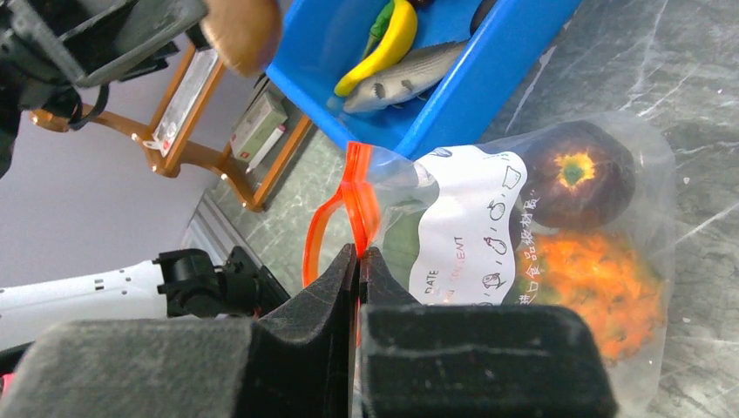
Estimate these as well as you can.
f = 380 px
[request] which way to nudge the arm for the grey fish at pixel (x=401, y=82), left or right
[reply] From what I can see, right.
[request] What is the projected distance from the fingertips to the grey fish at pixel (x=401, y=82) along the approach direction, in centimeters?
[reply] Something like 32.5 centimeters.
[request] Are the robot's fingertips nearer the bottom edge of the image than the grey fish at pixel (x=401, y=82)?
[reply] Yes.
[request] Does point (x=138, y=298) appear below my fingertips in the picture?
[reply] Yes.
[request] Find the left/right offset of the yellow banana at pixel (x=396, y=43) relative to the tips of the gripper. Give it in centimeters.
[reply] 3.0 centimeters to the right.
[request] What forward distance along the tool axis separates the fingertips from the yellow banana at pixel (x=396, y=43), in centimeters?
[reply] Approximately 39.5 centimeters.
